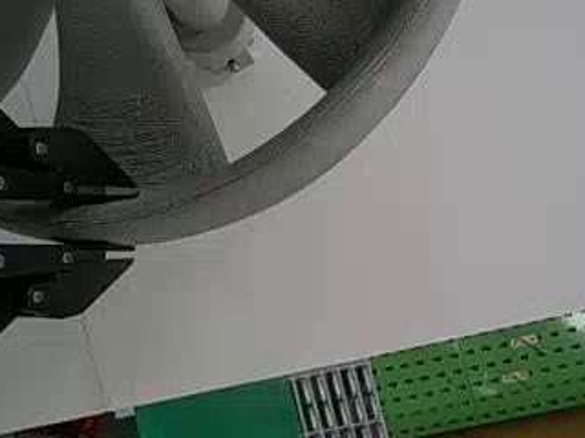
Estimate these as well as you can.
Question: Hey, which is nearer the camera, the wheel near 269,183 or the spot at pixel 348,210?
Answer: wheel near 269,183

